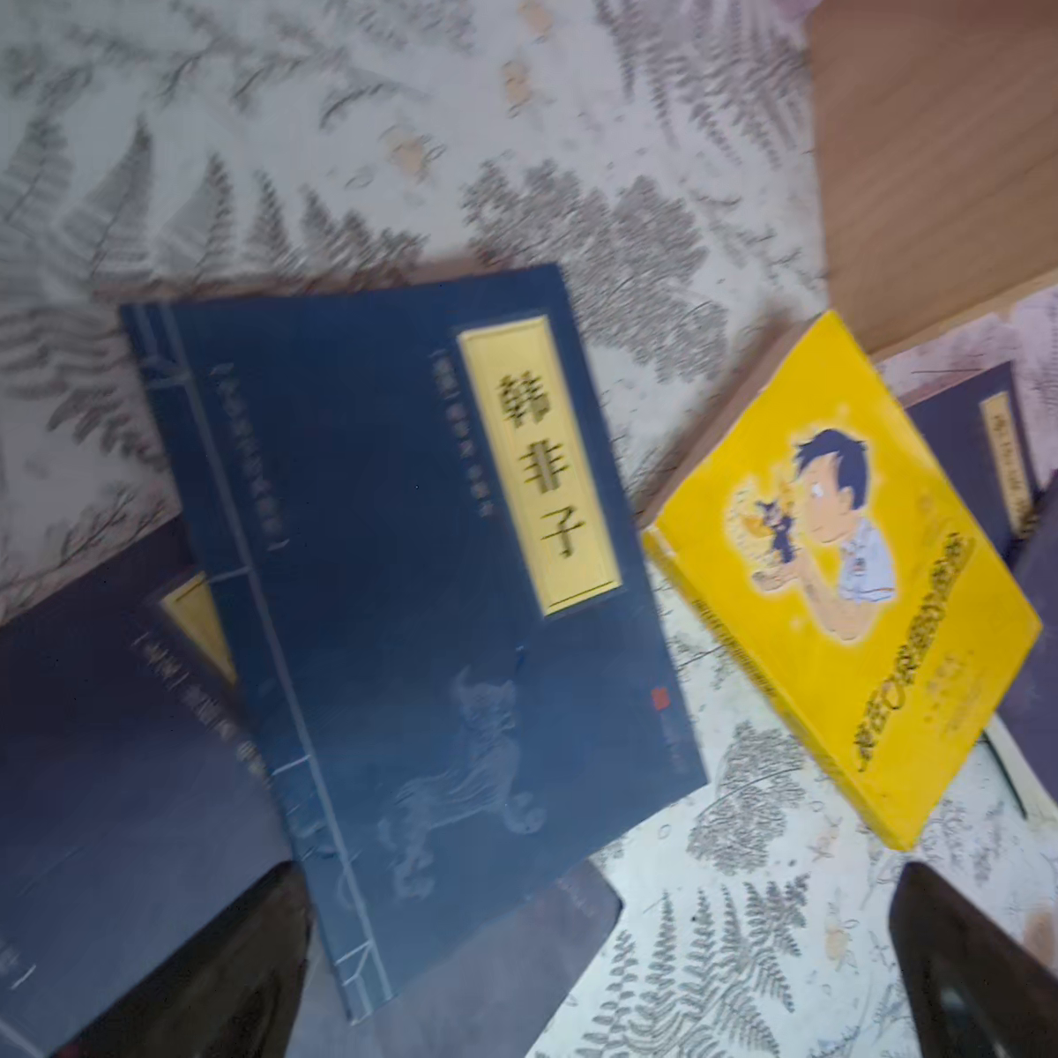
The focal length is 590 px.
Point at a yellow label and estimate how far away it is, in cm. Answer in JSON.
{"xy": [519, 387], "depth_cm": 20.3}
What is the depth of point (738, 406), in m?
0.266
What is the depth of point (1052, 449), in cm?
45.5
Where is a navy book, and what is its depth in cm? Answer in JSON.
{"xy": [391, 443], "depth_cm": 18.1}
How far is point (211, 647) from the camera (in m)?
0.159
